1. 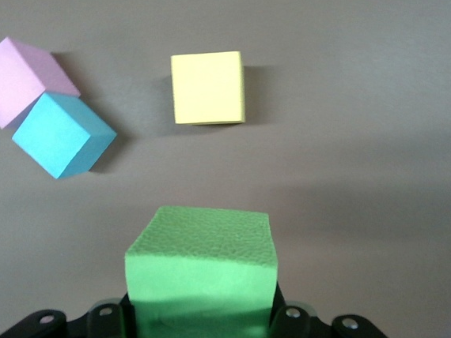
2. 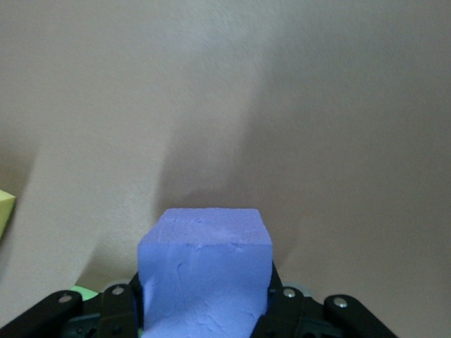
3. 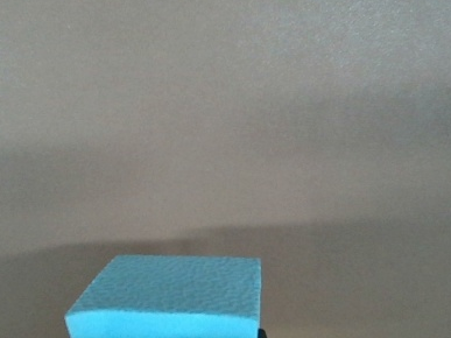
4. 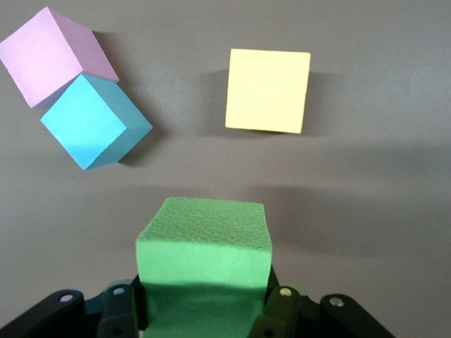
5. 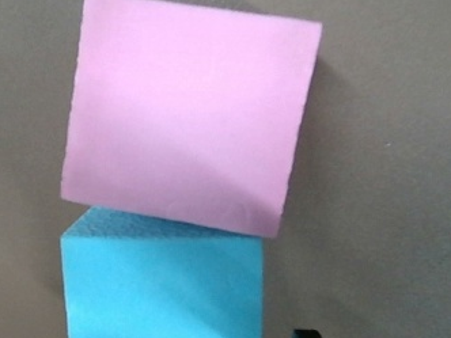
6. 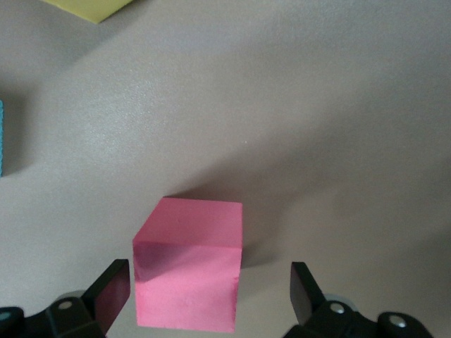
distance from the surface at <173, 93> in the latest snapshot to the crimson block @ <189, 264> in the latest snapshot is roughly 11 centimetres
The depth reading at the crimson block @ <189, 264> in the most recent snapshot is 15 centimetres.
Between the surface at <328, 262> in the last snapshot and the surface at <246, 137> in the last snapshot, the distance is 12 centimetres.
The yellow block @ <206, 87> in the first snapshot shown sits 27 centimetres from the camera.
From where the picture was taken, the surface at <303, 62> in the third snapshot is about 23 centimetres away.
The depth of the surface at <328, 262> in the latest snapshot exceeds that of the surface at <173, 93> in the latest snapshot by 4 centimetres.
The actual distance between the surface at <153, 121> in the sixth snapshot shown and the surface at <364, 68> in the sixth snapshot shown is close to 14 centimetres.
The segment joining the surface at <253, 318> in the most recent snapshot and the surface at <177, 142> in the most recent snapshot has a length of 16 centimetres.
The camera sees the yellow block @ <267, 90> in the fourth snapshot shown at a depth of 21 centimetres.
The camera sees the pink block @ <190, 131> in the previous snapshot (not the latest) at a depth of 14 centimetres.
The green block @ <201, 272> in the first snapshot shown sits 12 centimetres from the camera.
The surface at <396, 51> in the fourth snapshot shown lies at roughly 25 centimetres from the camera.
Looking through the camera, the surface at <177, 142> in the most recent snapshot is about 19 centimetres away.
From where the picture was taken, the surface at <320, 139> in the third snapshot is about 24 centimetres away.
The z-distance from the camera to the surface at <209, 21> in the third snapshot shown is 23 centimetres.
